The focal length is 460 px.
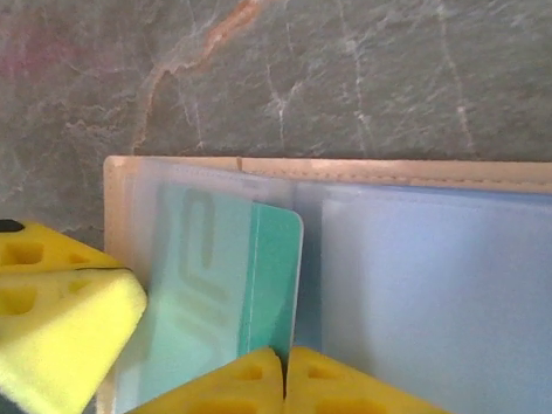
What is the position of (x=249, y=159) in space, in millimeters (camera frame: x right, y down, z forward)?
(-6, -11, 110)

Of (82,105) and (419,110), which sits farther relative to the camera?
(82,105)

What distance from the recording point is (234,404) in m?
0.071

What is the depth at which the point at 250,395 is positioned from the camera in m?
0.072

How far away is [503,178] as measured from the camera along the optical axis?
0.246ft

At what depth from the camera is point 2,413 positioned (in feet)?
0.335

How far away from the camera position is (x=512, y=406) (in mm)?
74

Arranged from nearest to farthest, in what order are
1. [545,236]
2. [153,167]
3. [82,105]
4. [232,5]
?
[545,236] → [232,5] → [153,167] → [82,105]

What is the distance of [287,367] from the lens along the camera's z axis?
0.085 m

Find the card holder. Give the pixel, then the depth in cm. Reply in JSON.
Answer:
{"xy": [435, 171], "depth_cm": 8.2}

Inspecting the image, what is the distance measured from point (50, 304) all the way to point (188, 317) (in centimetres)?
3.4

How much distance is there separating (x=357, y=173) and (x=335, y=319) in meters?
0.031

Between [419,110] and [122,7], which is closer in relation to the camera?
[419,110]

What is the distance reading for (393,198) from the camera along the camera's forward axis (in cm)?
8.6

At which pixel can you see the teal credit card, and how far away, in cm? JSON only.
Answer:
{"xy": [274, 263], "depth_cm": 9.7}

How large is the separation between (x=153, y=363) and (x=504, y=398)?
9.9 cm

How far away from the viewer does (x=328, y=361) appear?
0.272ft

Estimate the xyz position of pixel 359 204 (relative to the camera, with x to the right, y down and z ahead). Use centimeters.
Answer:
(1.7, -0.1, 9.1)

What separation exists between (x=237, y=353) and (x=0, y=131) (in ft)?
0.530
